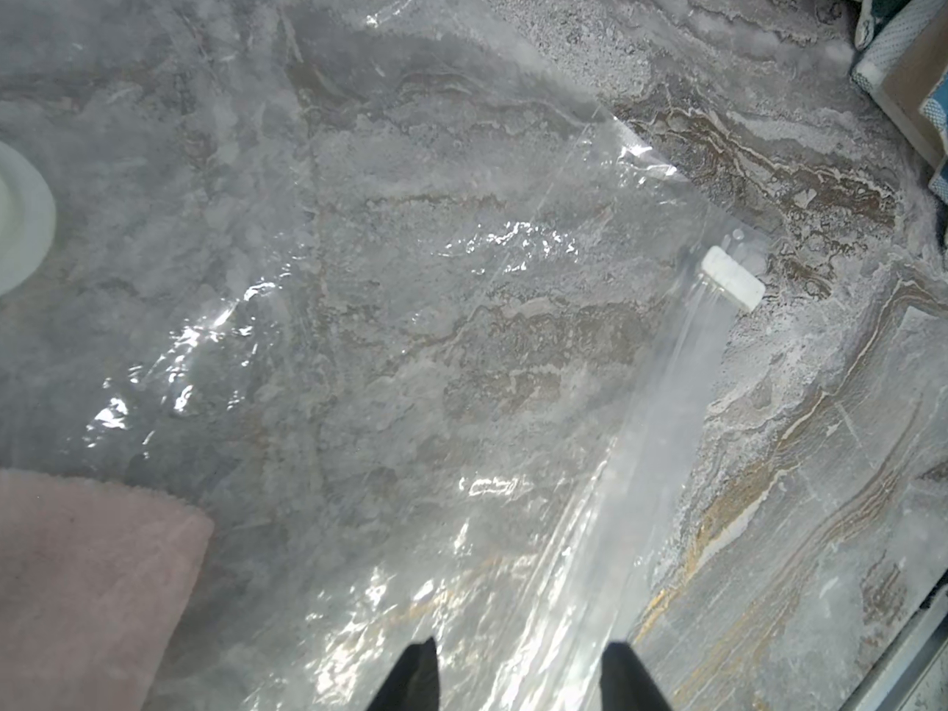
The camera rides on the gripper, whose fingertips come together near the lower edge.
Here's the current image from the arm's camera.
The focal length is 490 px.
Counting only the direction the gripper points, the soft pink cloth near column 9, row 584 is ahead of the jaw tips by 4.6 cm.
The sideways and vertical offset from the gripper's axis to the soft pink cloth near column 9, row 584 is 15.3 cm left and 2.5 cm down.
